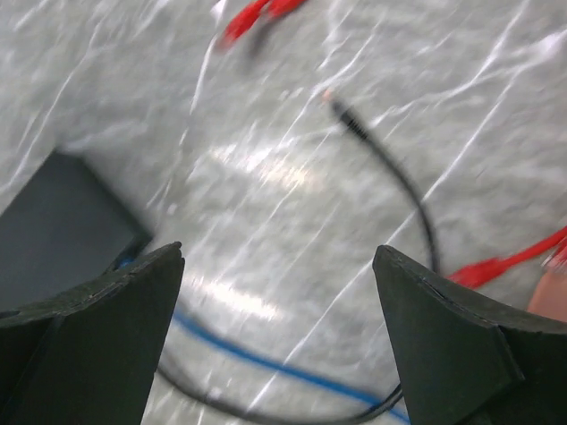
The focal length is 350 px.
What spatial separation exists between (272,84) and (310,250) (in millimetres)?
126

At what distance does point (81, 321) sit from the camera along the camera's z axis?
0.080m

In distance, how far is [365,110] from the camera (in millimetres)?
246

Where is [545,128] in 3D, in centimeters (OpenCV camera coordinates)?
(16.8, -5.4, 22.0)

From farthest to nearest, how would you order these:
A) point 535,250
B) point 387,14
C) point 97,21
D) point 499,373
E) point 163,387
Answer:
point 97,21 > point 163,387 > point 387,14 > point 535,250 > point 499,373

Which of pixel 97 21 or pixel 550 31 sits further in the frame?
pixel 97 21

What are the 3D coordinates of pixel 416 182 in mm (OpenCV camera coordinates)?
(90, -21, 236)

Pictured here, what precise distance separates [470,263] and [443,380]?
0.549ft

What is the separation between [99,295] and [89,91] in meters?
0.268

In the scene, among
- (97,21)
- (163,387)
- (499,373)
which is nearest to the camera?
(499,373)

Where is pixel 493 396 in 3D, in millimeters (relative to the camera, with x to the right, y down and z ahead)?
(39, 34, 64)

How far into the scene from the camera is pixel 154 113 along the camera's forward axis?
283 mm

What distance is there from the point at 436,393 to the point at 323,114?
0.665 ft

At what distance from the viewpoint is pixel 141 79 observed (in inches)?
11.30

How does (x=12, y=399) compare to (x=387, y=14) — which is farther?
(x=387, y=14)

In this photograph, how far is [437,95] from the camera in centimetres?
23.6

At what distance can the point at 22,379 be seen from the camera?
0.064 meters

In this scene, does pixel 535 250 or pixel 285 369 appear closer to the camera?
pixel 535 250

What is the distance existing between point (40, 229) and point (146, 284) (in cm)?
21.2

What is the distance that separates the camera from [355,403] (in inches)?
9.38

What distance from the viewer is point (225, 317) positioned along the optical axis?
26.2 centimetres

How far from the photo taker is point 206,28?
0.276 metres

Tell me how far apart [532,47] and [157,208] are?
0.941ft
